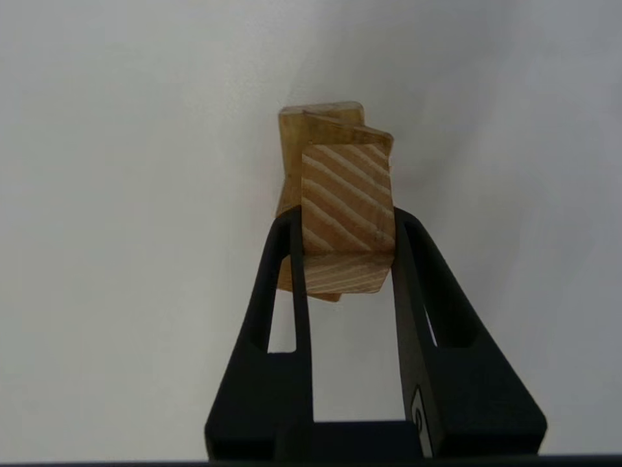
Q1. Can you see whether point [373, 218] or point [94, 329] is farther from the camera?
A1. Point [94, 329]

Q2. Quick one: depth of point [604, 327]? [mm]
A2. 191 millimetres

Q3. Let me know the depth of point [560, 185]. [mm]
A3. 167 millimetres

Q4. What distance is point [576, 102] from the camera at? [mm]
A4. 156 millimetres

